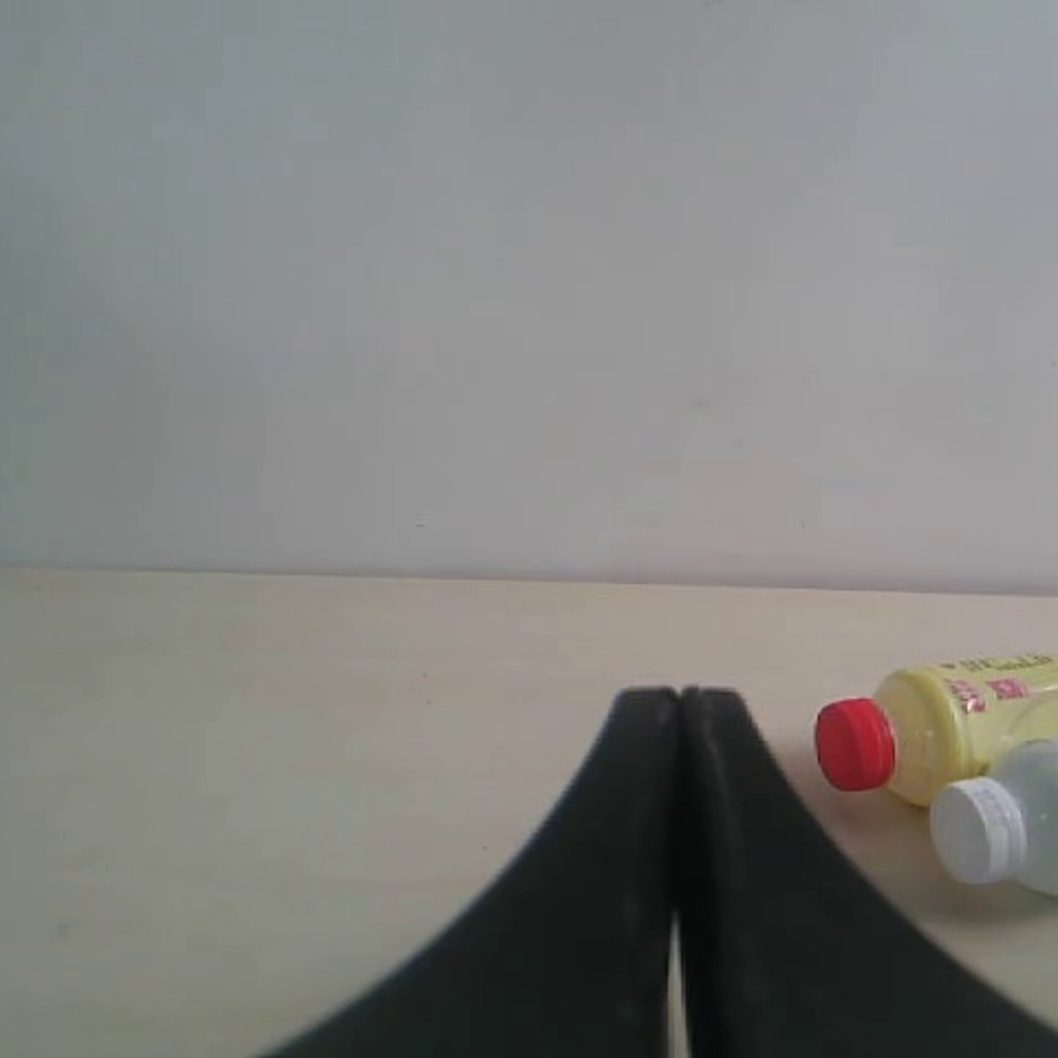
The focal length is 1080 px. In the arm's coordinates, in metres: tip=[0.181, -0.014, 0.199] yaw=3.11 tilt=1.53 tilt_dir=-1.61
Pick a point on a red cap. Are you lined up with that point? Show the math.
Red cap: at (854, 743)
Where the gripper would land if lowered straight down: below the image
Offset right in the image ≈ 0.098 m
Offset up in the image ≈ 0.308 m
Image right, in the arm's axes = (cos(yaw), sin(yaw)) = (cos(3.11), sin(3.11)) = (-1.000, 0.032)
Image up, in the arm's axes = (-sin(yaw), cos(yaw)) = (-0.032, -1.000)
Move = offset right × image right + offset up × image up = 0.098 × (-1.000, 0.032) + 0.308 × (-0.032, -1.000) = (-0.108, -0.305) m
New position = tip + move = (0.181, -0.014) + (-0.108, -0.305) = (0.073, -0.319) m
Length of the move = √((-0.108)² + (-0.305)²) = 0.324 m
Lined up (within 0.02 m)? 0.324 ≥ 0.02, so no
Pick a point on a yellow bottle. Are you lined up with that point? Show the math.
Yellow bottle: at (933, 728)
Where the gripper would land if lowered straight down: below the image
Offset right in the image ≈ 0.133 m
Offset up in the image ≈ 0.309 m
Image right, in the arm's axes = (cos(yaw), sin(yaw)) = (cos(3.11), sin(3.11)) = (-1.000, 0.032)
Image up, in the arm's axes = (-sin(yaw), cos(yaw)) = (-0.032, -1.000)
Move = offset right × image right + offset up × image up = 0.133 × (-1.000, 0.032) + 0.309 × (-0.032, -1.000) = (-0.143, -0.305) m
New position = tip + move = (0.181, -0.014) + (-0.143, -0.305) = (0.038, -0.319) m
Length of the move = √((-0.143)² + (-0.305)²) = 0.337 m
Lined up (within 0.02 m)? 0.337 ≥ 0.02, so no
